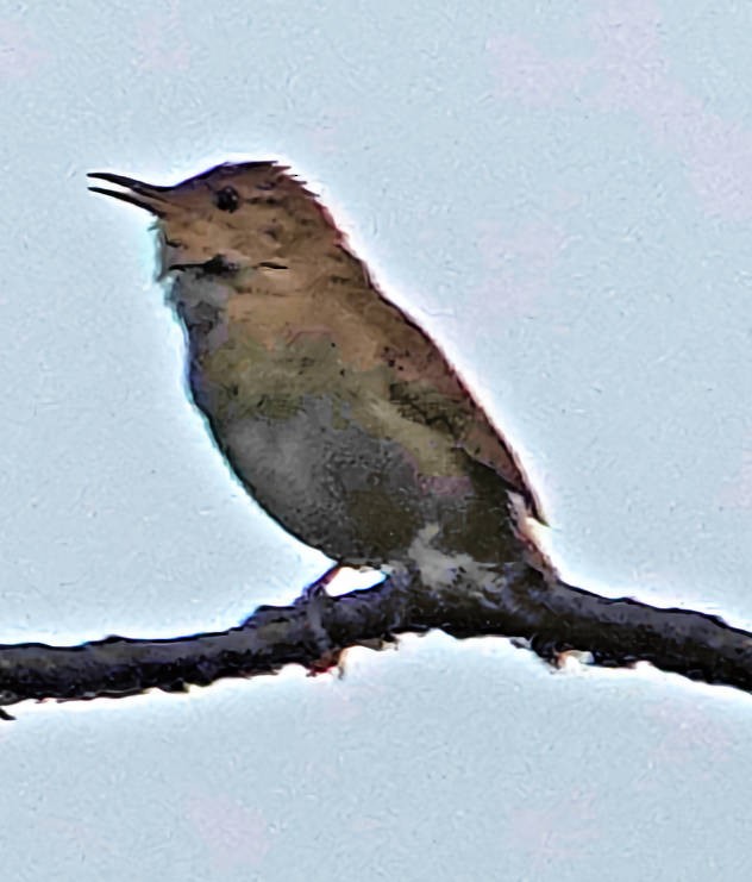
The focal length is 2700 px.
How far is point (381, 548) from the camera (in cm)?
52.1
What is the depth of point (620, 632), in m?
0.460
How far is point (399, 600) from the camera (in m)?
0.486
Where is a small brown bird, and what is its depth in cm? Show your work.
Location: (329, 383)
Edge pixels: (107, 173), (482, 569)
Apparent span = √((482 − 107)² + (569 − 173)²) = 545 px
True span ≈ 10.7 cm
Depth = focal length × true span ÷ apparent span = 2700 × 10.7 ÷ 545 = 53.0 cm
